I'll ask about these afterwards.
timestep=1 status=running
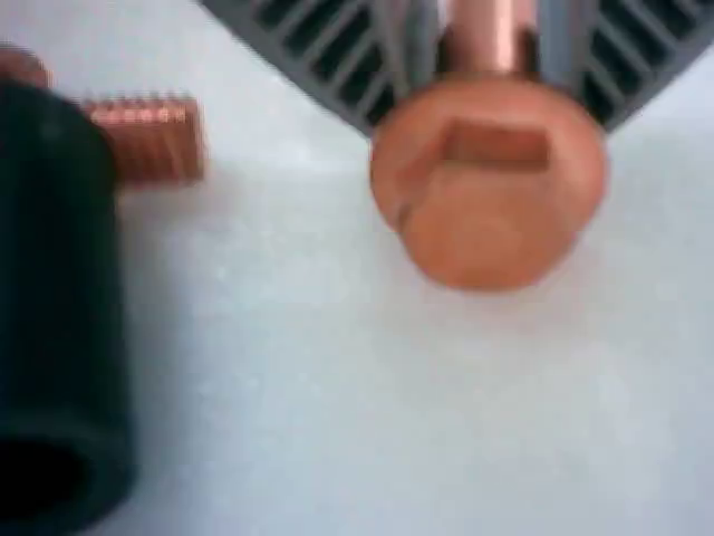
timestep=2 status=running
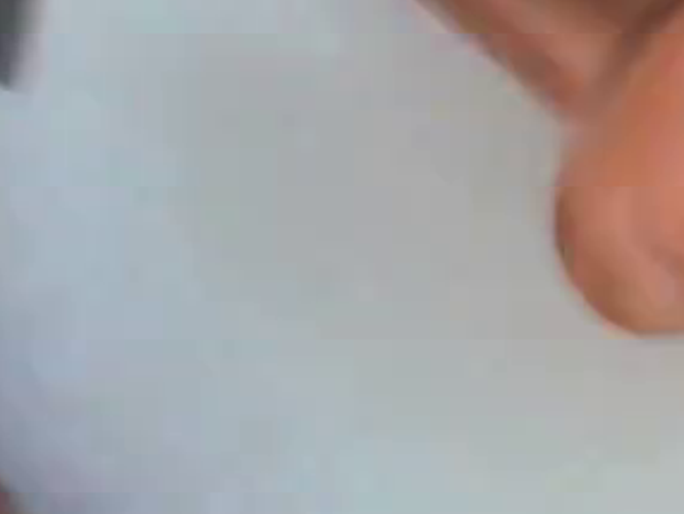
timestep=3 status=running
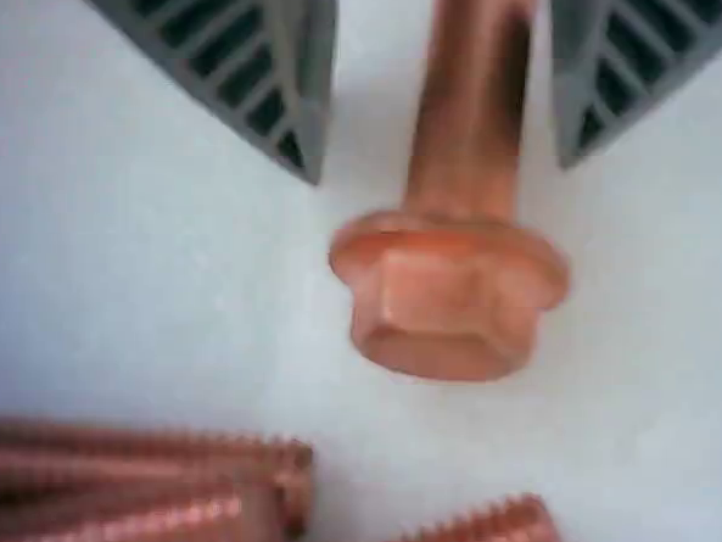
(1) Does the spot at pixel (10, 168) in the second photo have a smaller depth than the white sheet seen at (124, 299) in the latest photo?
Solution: yes
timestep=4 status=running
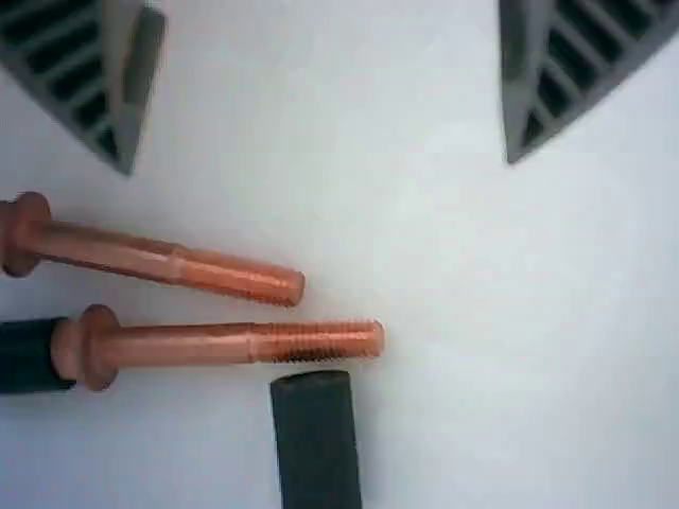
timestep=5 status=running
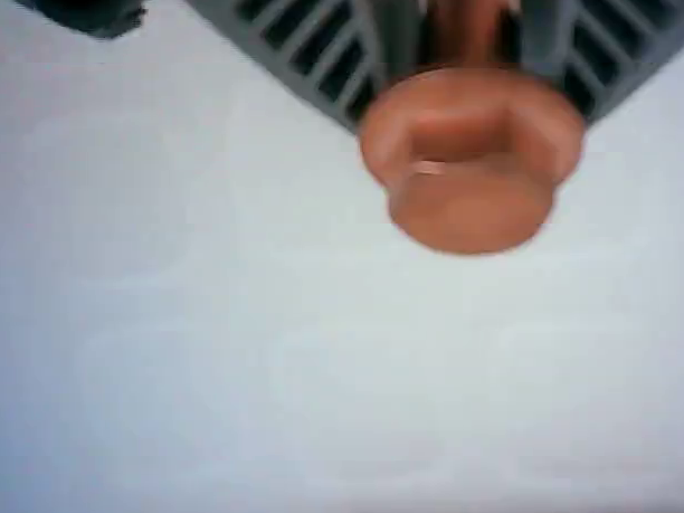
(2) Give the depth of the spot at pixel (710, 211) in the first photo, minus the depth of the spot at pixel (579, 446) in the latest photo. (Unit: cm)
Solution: -19 centimetres
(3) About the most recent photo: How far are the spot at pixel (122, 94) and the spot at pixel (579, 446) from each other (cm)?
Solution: 37 centimetres
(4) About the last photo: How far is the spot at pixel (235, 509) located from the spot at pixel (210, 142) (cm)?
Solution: 23 centimetres
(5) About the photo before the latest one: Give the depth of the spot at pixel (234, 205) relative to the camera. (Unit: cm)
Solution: 23 centimetres
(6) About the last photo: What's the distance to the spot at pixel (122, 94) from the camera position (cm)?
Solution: 35 centimetres
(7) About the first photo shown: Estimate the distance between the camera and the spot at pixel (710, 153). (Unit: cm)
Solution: 10 centimetres
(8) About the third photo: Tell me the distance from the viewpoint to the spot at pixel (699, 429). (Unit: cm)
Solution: 14 centimetres
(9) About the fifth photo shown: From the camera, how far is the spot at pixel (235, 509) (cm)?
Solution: 26 centimetres
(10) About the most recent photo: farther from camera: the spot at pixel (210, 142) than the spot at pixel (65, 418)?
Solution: yes
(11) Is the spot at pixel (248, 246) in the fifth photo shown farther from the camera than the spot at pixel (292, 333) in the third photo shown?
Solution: yes
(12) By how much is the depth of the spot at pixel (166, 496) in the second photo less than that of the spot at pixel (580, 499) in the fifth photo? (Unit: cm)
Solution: 16 centimetres
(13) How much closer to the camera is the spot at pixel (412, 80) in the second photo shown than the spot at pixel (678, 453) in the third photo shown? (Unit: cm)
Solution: 2 centimetres
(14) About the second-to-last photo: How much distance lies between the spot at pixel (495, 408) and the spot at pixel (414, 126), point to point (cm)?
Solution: 15 centimetres
